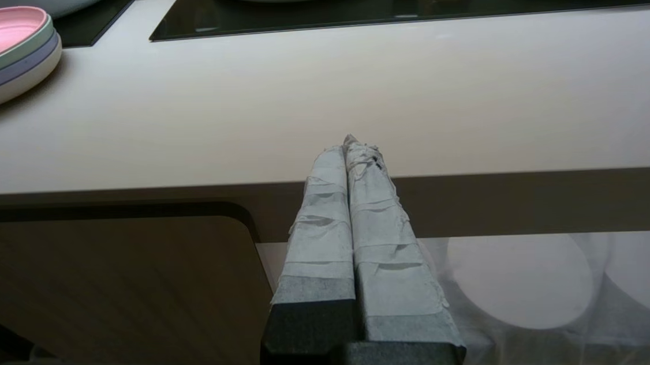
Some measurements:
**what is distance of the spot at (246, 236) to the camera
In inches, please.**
About 13.1 inches.

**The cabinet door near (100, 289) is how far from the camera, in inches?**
About 16.3 inches.

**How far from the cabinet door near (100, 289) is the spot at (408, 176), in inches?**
About 14.4 inches.

